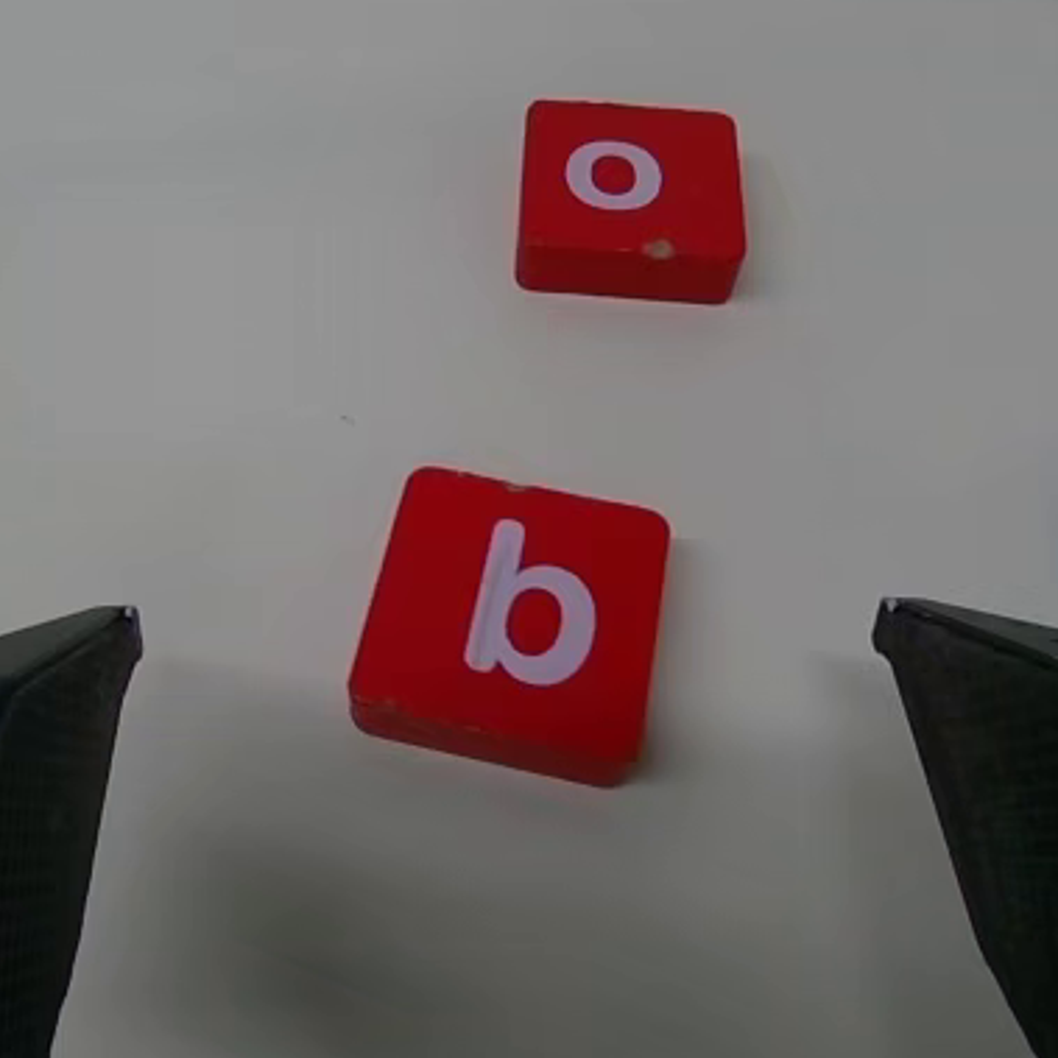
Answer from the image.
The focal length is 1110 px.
What would you say the width of the red block at x=515, y=609 is? A rough figure will do. Answer in a sentence.
The width of the red block at x=515, y=609 is 29mm.
Give me the depth of the red block at x=515, y=609. A rough figure will do. Answer in a sentence.
The camera sees the red block at x=515, y=609 at a depth of 116mm.
